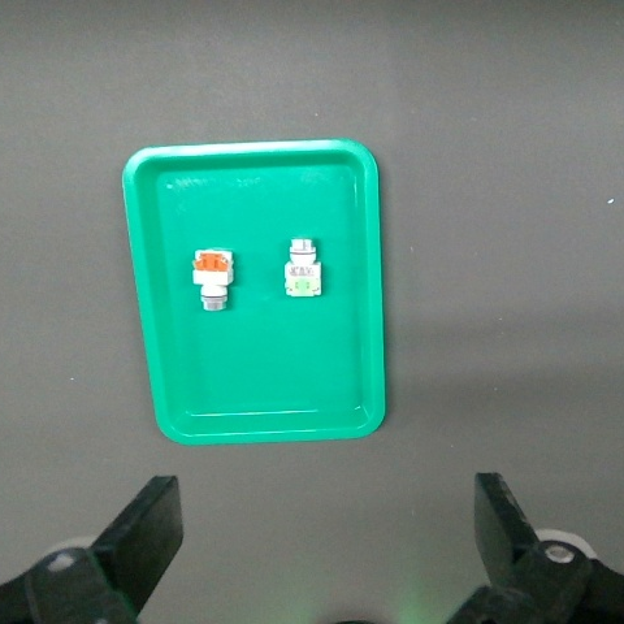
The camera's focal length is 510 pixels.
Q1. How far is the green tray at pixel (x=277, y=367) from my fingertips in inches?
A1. I'd put it at 17.4 inches.

